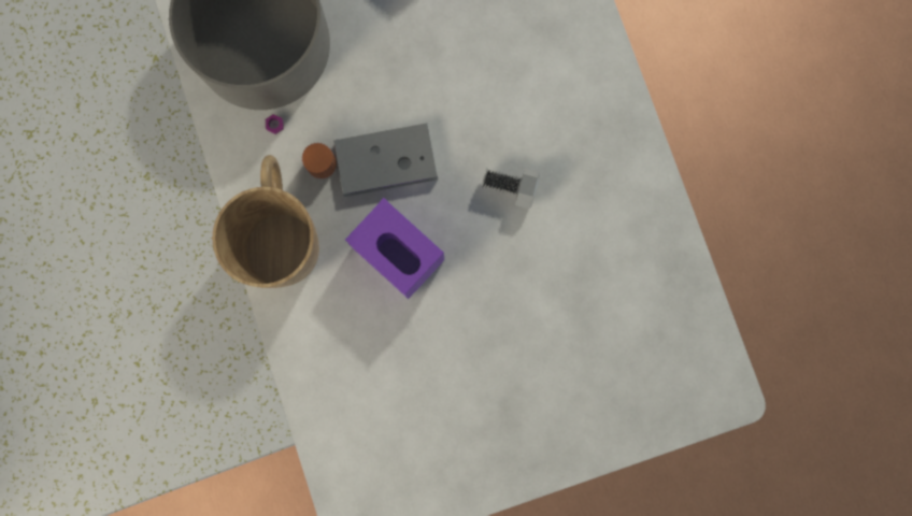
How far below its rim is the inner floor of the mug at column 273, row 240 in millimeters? 83
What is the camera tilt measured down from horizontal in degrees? 83
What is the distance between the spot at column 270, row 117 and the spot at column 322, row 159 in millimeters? 72
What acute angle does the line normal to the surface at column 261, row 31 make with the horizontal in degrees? 90
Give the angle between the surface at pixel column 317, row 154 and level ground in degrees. 0
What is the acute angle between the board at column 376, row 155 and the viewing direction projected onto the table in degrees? 80
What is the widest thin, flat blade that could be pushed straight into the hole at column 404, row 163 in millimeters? 13
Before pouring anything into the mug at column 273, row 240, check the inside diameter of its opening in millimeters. 80
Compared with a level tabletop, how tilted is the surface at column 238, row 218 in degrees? 85
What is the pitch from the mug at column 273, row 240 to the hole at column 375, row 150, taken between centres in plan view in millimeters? 126
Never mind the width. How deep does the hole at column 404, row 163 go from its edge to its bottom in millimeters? 10
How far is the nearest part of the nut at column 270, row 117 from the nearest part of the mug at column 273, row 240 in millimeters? 42
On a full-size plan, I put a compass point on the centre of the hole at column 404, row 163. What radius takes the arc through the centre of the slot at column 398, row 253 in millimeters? 90
